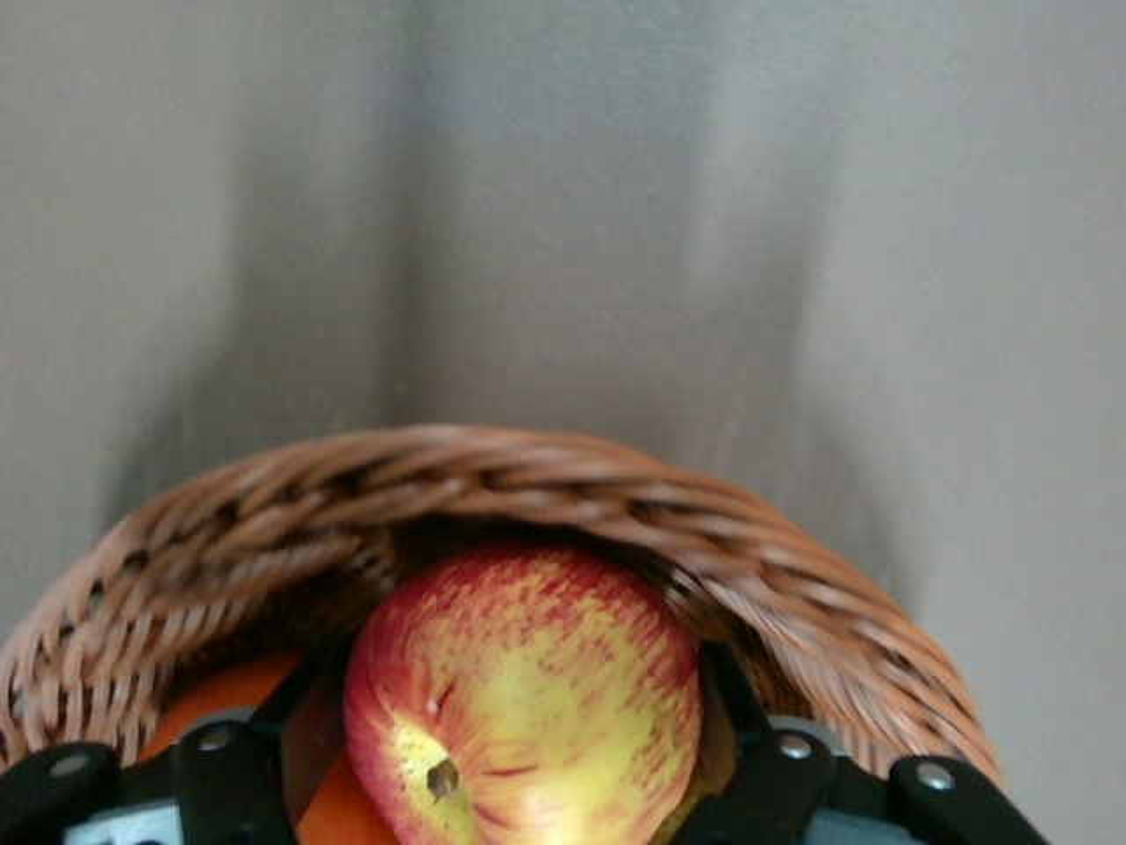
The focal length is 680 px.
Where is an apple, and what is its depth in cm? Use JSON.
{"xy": [521, 687], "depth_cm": 12.0}
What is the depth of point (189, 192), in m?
0.17
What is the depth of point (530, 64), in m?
0.16
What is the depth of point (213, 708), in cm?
15.5
